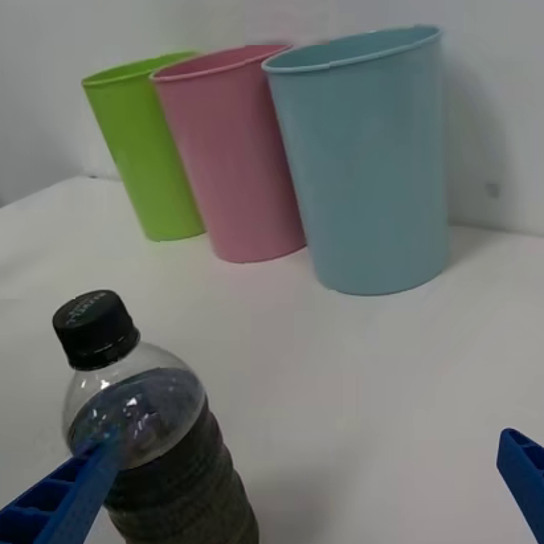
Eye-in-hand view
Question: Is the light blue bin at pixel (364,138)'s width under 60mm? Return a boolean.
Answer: false

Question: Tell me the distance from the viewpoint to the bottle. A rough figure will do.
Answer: 243mm

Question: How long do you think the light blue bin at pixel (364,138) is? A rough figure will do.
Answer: 262mm

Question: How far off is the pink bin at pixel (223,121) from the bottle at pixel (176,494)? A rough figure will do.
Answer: 405mm

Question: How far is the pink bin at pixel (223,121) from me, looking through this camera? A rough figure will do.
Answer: 537mm

